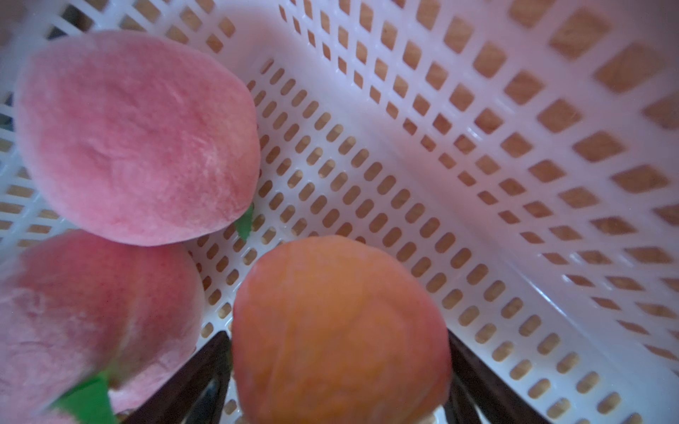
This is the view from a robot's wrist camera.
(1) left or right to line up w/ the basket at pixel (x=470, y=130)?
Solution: right
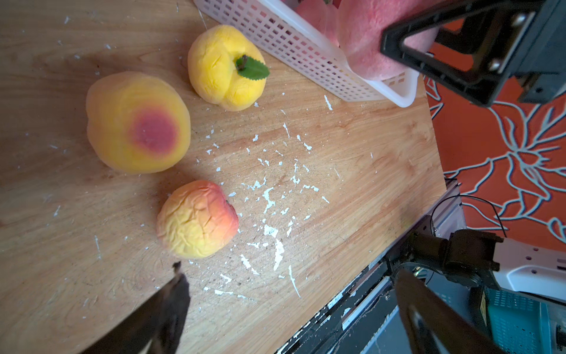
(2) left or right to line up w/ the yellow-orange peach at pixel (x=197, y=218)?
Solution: left
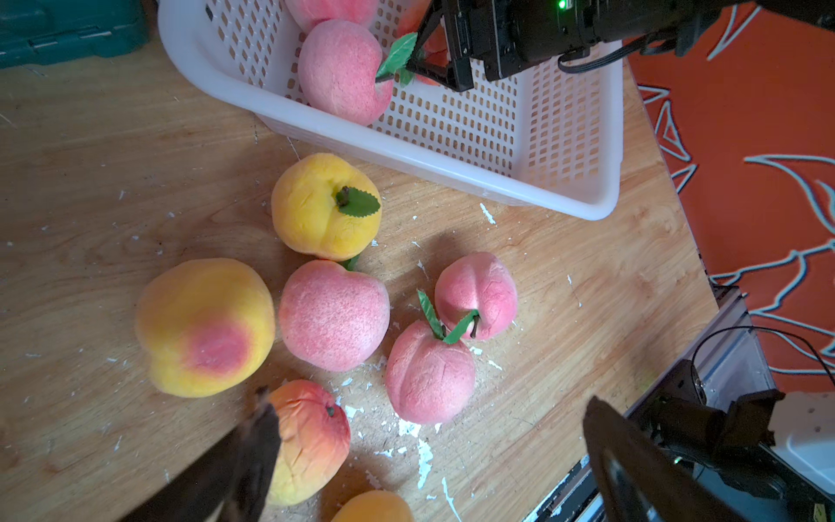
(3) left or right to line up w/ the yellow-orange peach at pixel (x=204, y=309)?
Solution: left
